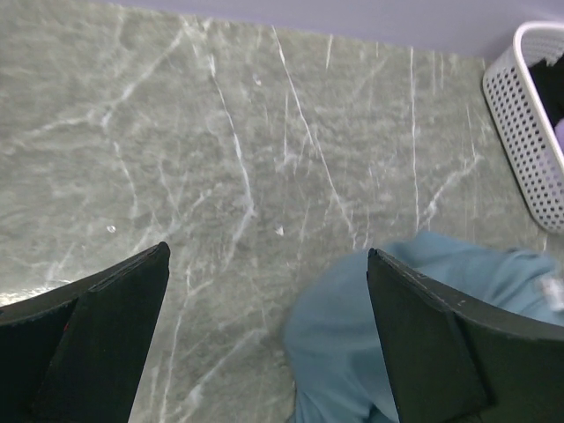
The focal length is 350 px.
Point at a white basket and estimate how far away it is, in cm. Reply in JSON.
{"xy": [525, 129], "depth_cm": 51.8}
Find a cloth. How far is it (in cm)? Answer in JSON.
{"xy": [326, 389], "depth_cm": 31.9}
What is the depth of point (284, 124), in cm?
43.8
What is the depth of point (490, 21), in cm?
53.9
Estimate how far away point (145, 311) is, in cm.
12.5
